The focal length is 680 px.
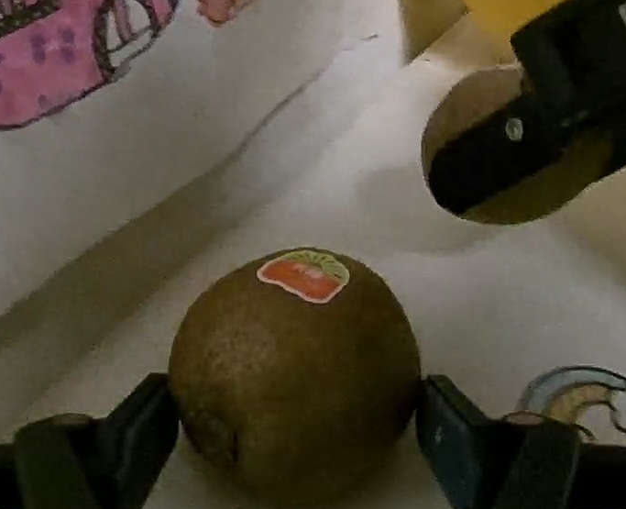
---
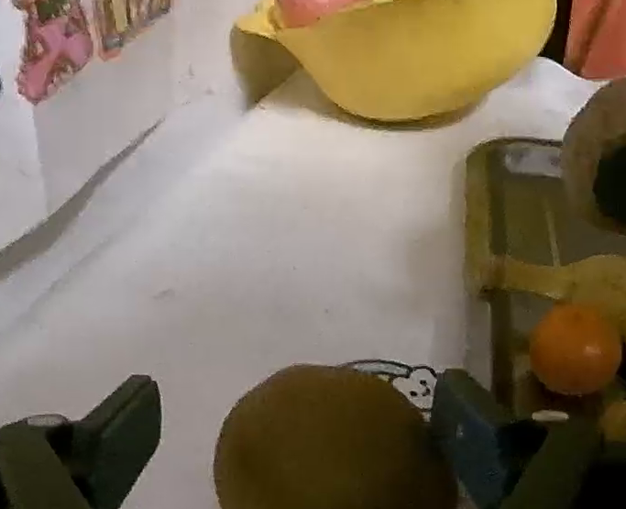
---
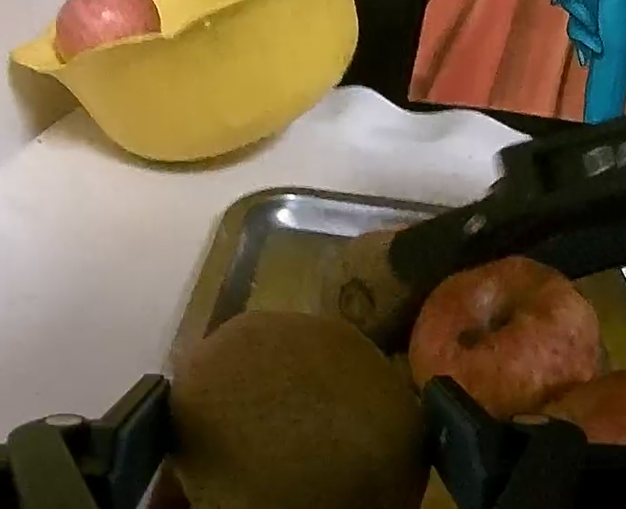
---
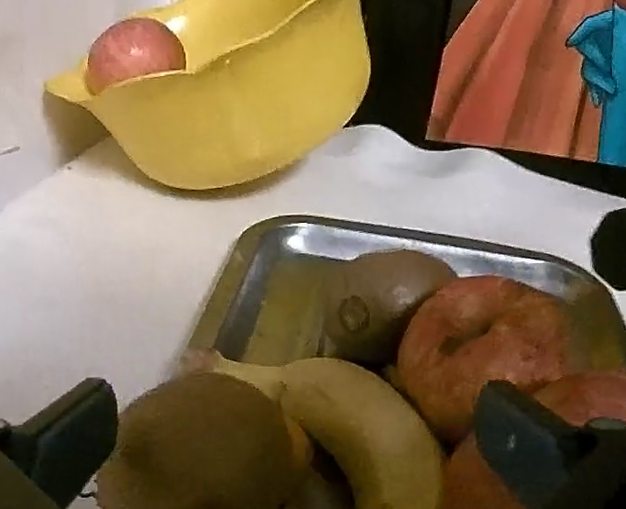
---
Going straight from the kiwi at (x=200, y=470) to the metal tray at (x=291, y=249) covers 22.3cm.
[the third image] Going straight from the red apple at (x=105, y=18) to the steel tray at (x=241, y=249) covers 16.3cm.
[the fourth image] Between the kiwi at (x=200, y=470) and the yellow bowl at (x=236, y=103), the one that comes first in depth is the kiwi.
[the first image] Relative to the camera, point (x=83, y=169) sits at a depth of 16.6cm.
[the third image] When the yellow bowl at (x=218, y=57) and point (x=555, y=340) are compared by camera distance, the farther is the yellow bowl at (x=218, y=57).
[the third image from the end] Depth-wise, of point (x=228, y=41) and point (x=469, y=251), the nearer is point (x=469, y=251).
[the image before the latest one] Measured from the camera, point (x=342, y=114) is 48.7cm away.
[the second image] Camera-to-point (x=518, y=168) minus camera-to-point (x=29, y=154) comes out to 13.2cm.
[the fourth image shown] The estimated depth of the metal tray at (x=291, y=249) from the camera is 37.2cm.
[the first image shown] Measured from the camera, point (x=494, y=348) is 20.3cm away.
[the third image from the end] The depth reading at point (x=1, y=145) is 21.9cm.
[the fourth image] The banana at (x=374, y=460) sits 21.2cm from the camera.
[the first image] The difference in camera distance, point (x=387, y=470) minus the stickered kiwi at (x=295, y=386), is 3.9cm.
